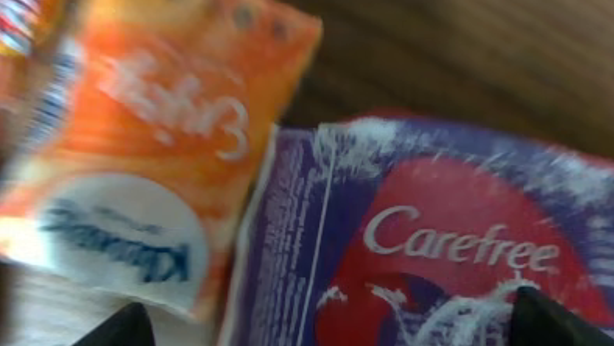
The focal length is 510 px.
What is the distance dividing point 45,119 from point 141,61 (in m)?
0.02

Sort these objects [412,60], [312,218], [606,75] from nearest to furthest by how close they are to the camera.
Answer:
[312,218], [412,60], [606,75]

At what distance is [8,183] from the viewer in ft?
0.32

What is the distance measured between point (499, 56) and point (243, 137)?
10.0 cm

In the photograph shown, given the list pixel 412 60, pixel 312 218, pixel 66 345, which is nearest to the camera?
pixel 312 218

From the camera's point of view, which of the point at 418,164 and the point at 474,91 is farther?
the point at 474,91

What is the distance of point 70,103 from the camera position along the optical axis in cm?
9.7

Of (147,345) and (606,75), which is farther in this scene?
(606,75)

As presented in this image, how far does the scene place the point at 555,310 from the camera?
8.3 centimetres

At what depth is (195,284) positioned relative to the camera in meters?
0.10

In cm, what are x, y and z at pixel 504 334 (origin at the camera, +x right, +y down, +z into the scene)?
(3.6, 3.0, 9.3)

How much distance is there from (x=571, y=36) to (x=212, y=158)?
0.450 feet

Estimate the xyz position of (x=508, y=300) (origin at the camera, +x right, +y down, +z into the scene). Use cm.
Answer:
(3.7, 2.3, 9.2)

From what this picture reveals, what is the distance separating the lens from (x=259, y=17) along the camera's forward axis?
109 millimetres

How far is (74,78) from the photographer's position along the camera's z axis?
98mm

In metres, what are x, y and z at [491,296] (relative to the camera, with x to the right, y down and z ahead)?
(0.034, 0.022, 0.091)

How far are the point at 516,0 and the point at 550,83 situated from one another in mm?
30

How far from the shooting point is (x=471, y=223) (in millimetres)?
91

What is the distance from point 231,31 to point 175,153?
0.093 feet

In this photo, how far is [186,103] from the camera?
101 millimetres

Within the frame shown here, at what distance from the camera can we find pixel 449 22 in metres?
0.16

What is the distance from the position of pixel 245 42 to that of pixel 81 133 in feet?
0.12

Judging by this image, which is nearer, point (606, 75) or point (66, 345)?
point (66, 345)
